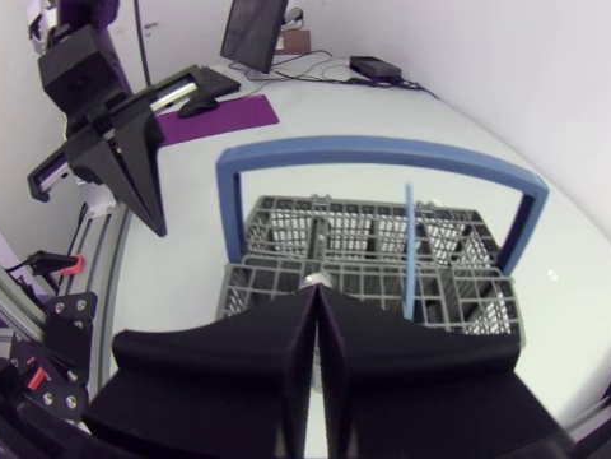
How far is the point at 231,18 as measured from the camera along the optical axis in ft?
3.673

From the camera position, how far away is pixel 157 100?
0.582 feet

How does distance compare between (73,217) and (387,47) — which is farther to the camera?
(387,47)

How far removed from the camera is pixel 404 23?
0.872m

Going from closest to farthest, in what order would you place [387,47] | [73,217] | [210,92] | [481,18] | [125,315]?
[125,315] → [73,217] → [481,18] → [210,92] → [387,47]

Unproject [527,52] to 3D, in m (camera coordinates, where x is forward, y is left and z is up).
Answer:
(0.448, -0.538, 0.425)

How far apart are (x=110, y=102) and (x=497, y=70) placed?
33.23 inches

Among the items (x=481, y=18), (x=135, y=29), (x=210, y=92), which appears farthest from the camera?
(x=135, y=29)

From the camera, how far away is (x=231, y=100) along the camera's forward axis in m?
0.824

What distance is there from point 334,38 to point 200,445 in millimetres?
1945

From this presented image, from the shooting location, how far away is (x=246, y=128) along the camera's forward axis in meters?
0.661

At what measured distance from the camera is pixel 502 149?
596 mm

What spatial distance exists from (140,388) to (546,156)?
2.598 feet

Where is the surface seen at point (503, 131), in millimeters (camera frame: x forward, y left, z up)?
(624, -540, 262)

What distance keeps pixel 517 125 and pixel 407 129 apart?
31.0 centimetres

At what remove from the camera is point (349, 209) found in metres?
0.266

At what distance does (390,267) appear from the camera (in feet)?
0.674

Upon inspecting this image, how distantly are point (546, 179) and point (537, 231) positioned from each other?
242mm

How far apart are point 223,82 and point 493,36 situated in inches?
34.94

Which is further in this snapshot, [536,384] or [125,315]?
[125,315]

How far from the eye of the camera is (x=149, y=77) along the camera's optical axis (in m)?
2.203

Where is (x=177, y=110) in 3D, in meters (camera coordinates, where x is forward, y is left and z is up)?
(0.793, 0.407, 0.368)

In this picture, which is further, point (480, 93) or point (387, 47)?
point (387, 47)
